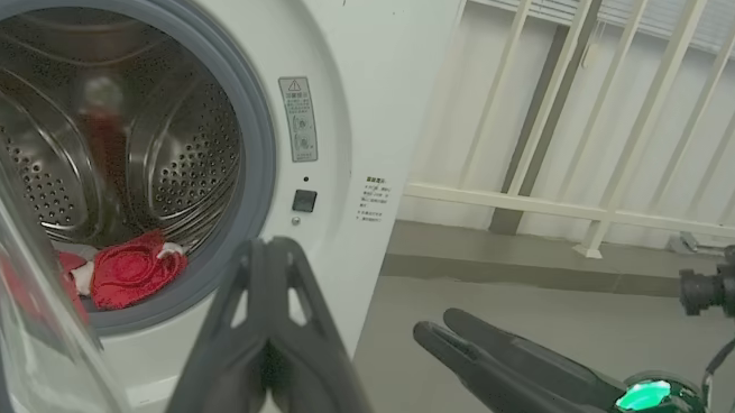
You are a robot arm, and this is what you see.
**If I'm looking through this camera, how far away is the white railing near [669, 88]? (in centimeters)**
161.4 cm

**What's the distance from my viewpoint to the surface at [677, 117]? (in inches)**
67.6 in

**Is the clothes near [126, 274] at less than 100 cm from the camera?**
yep

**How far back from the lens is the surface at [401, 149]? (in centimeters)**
53.5 cm

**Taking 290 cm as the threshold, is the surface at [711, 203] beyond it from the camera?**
nope

